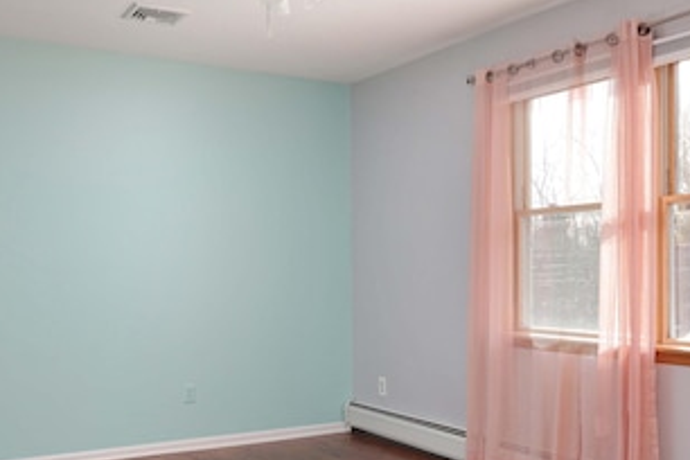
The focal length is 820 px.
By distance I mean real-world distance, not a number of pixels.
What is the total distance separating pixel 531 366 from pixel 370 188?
2163 mm

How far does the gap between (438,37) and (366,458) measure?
111 inches

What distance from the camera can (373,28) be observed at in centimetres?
508

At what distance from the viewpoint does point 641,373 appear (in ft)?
12.8

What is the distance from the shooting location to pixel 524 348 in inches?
187

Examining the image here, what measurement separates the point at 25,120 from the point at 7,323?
1.30 metres

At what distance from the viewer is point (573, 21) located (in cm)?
453

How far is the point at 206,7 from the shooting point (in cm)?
471

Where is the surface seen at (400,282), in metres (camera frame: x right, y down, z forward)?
(0.41, 0.39, 5.94)

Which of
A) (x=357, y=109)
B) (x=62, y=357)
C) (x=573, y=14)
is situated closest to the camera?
(x=573, y=14)

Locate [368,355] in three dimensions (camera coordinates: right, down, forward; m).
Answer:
(0.19, 0.97, 6.26)

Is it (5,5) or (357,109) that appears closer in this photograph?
(5,5)

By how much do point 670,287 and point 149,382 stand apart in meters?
3.49

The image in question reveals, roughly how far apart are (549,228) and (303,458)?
7.40ft

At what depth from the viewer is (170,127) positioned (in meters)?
5.85

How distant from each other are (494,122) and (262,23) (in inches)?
59.9

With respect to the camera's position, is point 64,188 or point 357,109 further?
point 357,109

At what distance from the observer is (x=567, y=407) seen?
4.32 metres

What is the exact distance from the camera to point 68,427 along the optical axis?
537 centimetres

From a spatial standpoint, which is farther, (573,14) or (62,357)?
(62,357)

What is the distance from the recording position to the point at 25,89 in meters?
5.37

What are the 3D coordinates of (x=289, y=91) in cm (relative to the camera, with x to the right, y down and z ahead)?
(-42, -105, 635)

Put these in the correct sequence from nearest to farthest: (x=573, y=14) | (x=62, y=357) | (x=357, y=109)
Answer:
(x=573, y=14), (x=62, y=357), (x=357, y=109)
